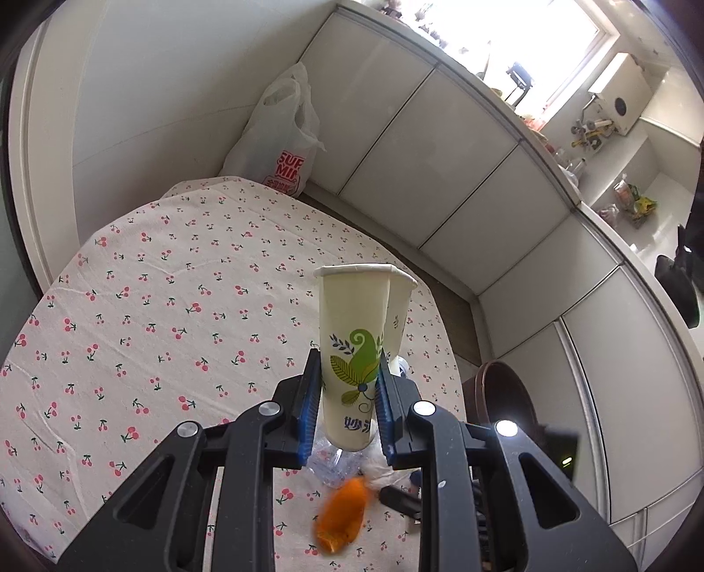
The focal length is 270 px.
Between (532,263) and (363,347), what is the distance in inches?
46.33

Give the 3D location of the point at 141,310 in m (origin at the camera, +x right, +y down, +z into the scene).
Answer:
(-0.214, 0.020, 0.224)

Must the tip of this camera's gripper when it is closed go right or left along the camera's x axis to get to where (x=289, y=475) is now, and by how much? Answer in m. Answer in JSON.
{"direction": "left", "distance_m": 0.054}

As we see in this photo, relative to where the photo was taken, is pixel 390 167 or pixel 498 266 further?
pixel 498 266

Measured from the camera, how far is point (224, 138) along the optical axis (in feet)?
2.104

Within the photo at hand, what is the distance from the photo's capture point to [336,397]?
0.101 meters

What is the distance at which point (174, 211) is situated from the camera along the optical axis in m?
0.322

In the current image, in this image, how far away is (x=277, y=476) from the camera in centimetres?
20.6

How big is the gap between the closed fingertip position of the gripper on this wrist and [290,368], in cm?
17.9

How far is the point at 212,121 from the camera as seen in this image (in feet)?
1.707

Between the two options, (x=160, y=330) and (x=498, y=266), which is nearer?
(x=160, y=330)

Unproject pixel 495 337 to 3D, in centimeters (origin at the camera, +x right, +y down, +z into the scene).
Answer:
(60.9, 18.8, 98.2)

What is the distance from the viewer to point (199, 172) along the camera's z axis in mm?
634

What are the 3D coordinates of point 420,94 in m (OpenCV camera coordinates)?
(0.245, -0.648, 0.696)

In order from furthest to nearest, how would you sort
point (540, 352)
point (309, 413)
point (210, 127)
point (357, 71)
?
1. point (540, 352)
2. point (357, 71)
3. point (210, 127)
4. point (309, 413)

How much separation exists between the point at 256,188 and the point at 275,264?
189 mm

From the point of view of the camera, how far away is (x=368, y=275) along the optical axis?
94 millimetres

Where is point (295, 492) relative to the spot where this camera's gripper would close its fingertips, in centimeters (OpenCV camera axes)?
(-4.8, 15.7, 7.3)

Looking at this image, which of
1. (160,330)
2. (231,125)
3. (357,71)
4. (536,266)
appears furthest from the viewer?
(536,266)

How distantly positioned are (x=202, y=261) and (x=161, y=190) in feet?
1.244

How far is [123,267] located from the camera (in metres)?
0.232

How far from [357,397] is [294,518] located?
19.9 centimetres

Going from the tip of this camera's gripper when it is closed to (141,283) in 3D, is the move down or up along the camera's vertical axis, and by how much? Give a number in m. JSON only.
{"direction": "up", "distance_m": 0.044}

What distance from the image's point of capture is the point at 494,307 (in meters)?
1.068

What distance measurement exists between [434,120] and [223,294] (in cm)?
85.7

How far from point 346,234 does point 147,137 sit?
44.9cm
